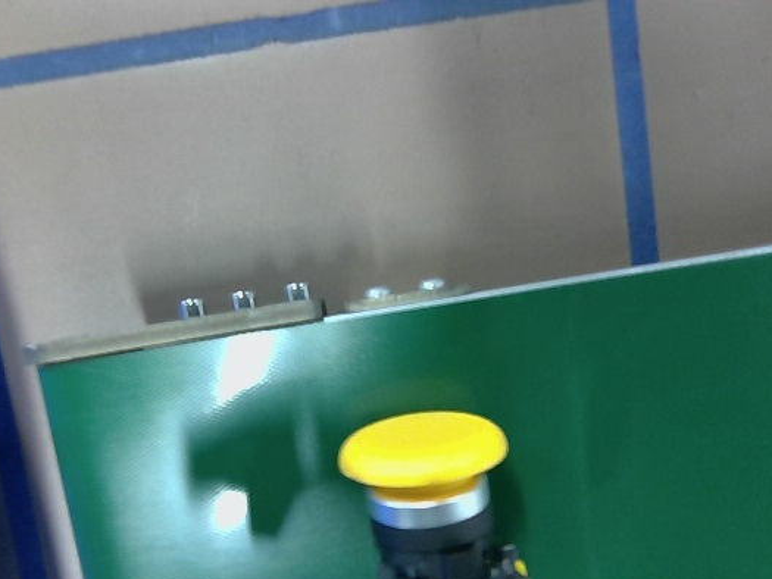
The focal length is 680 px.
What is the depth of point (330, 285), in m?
0.25
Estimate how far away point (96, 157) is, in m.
0.24
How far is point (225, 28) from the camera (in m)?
0.24
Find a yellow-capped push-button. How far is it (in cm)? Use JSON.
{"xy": [437, 451], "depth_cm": 16.7}
